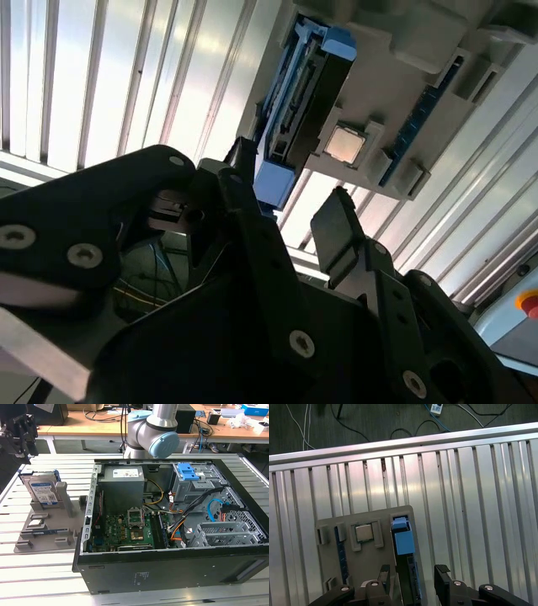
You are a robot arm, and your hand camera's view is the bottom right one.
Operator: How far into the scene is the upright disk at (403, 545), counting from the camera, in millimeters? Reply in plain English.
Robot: In camera coordinates, the upright disk at (403, 545) has a depth of 197 millimetres.
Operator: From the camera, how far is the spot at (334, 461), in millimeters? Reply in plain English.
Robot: The distance from the camera to the spot at (334, 461) comes out to 361 millimetres.
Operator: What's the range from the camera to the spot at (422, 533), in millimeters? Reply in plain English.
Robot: Along the camera's viewing axis, the spot at (422, 533) is 357 millimetres out.
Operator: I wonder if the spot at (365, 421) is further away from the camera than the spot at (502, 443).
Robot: yes
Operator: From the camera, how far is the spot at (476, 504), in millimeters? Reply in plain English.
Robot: The spot at (476, 504) appears at a camera distance of 359 millimetres.
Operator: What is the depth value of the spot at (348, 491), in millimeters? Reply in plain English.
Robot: From where the picture was taken, the spot at (348, 491) is about 365 millimetres away.
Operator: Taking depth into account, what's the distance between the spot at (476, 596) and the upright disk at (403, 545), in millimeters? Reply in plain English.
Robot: The spot at (476, 596) and the upright disk at (403, 545) sit about 101 millimetres from each other.
